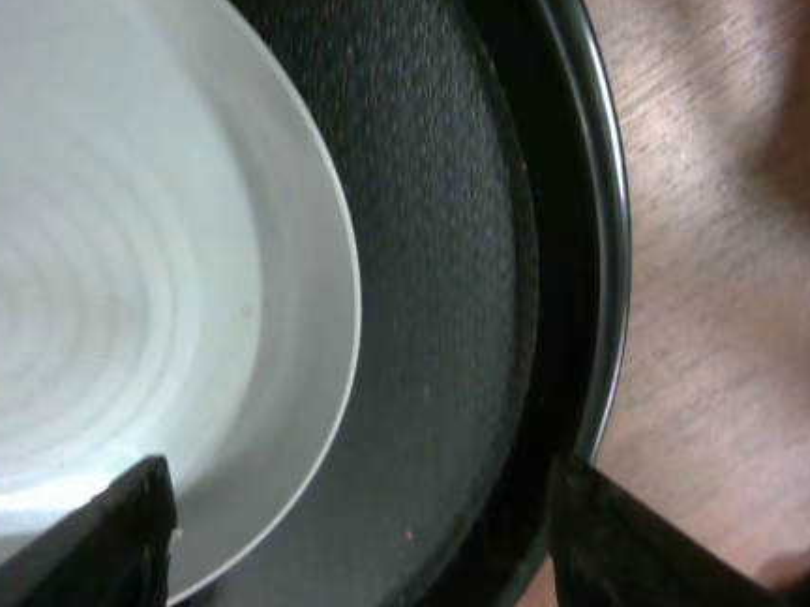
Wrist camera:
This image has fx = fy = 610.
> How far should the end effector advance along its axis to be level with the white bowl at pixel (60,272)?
2.3 inches
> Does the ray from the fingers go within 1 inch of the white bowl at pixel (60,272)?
no
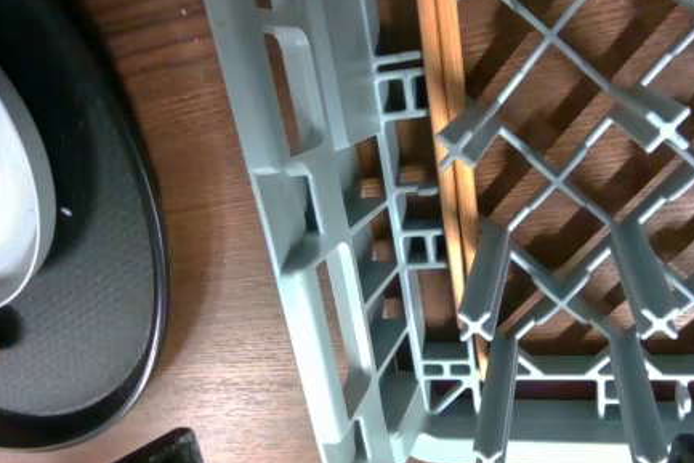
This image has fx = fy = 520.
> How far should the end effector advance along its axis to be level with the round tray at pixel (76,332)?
8.1 inches
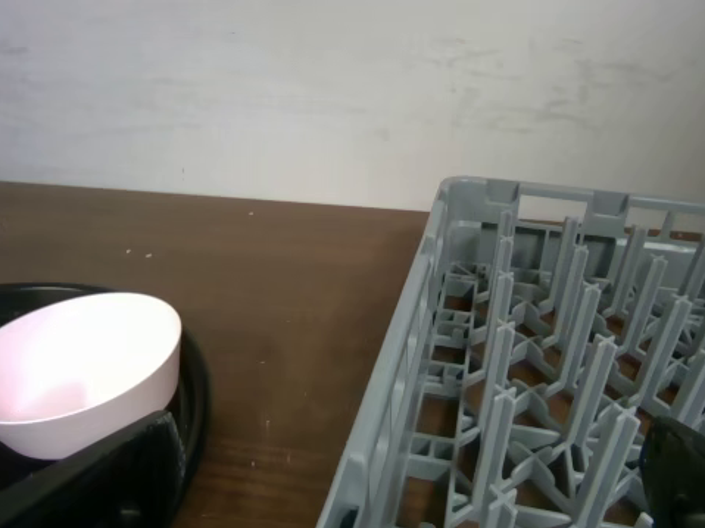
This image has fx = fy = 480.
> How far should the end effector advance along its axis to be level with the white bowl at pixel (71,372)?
7.7 inches
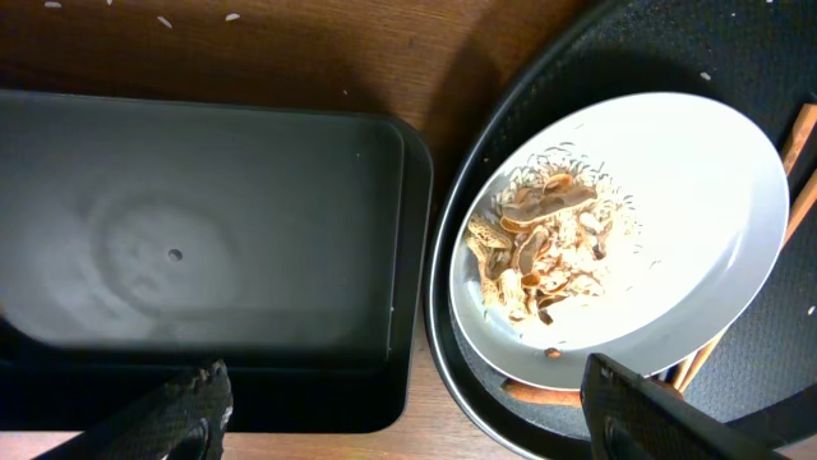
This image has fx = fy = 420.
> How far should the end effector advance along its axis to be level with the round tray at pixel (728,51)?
6.1 inches
